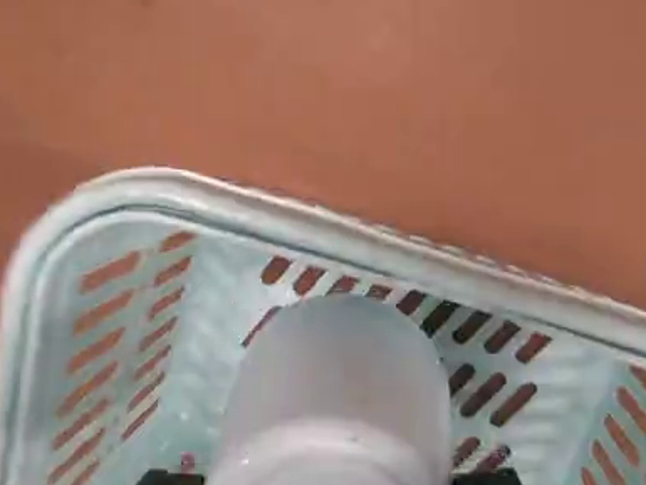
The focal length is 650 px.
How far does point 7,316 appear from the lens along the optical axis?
21.3 centimetres

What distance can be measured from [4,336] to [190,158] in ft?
0.517

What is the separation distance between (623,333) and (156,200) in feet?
0.478

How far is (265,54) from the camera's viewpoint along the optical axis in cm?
33.4

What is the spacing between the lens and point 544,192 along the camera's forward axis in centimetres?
33.1

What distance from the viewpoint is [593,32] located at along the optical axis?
31.2 cm

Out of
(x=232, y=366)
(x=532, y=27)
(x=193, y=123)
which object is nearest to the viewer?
(x=532, y=27)

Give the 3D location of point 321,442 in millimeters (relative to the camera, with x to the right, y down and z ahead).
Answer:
(0, 36, 114)

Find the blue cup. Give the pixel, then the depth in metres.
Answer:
(328,464), 0.114 metres

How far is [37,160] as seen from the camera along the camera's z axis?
36.1 centimetres

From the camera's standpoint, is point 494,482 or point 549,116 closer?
point 494,482

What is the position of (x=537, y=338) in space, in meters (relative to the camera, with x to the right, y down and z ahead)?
(0.118, 0.053, 0.347)

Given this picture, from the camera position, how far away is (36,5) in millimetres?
343

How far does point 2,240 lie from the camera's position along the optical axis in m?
0.373

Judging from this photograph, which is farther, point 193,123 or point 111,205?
point 193,123

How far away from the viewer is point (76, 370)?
25.1 cm

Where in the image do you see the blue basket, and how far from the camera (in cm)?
[86, 311], 24.4 cm

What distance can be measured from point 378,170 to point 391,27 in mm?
70

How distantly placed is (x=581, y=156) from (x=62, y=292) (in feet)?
0.816
